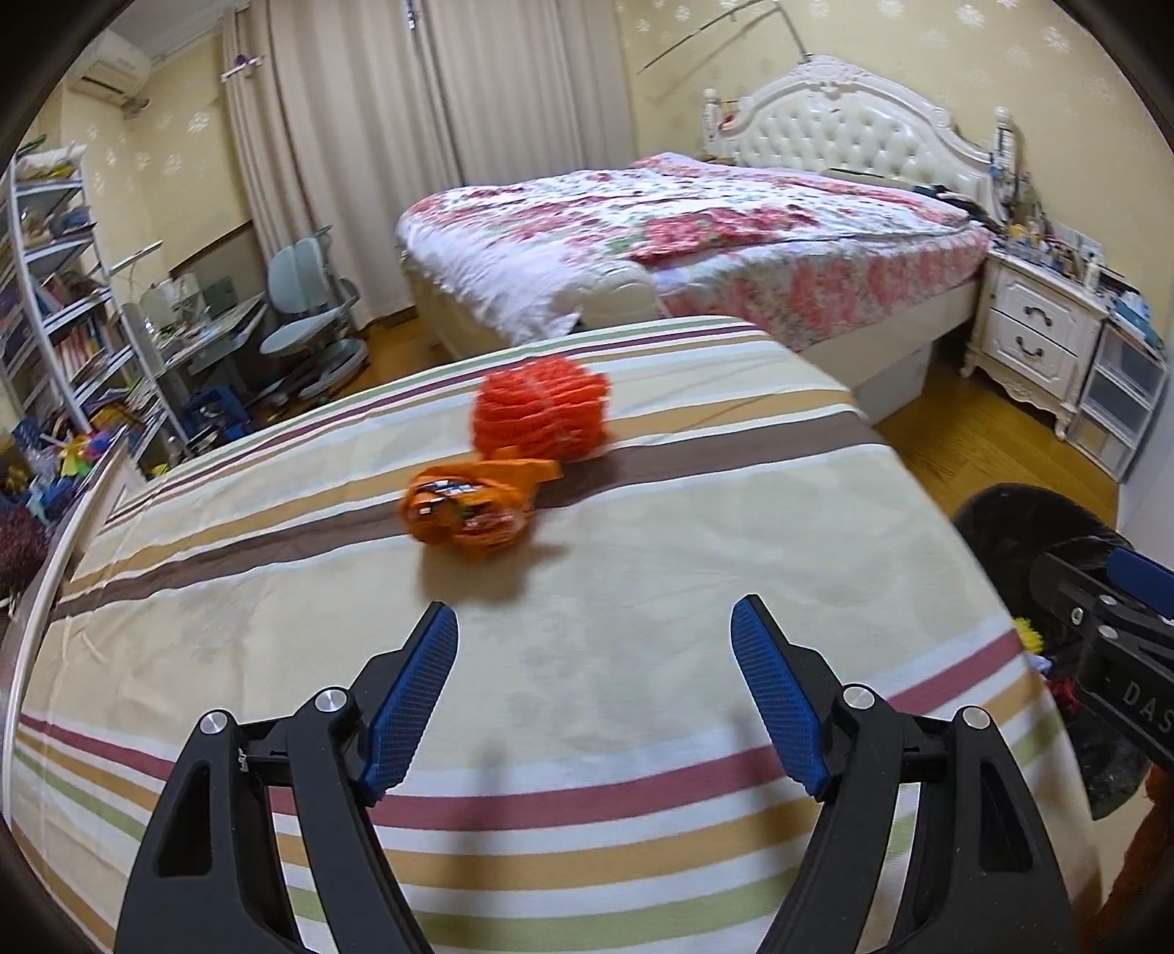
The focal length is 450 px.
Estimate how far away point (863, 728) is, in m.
0.061
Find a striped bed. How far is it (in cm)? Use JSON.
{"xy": [661, 558], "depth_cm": 17.3}
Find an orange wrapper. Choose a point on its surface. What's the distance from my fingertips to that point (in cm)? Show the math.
Where the fingertips would meet: pixel (592, 611), depth ≈ 13.1 cm
Orange wrapper: pixel (470, 507), depth ≈ 16.2 cm
Forward = object depth - fingertip depth = 16.2 - 13.1 = 3.1 cm
Right of the fingertips ≈ -4.5 cm
Down from the fingertips ≈ -3.0 cm
Total distance = √(forward² + right² + down²) = √(3.1² + (-4.5)² + (-3.0)²) = 6.2 cm
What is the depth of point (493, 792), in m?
0.114
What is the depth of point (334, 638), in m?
0.163
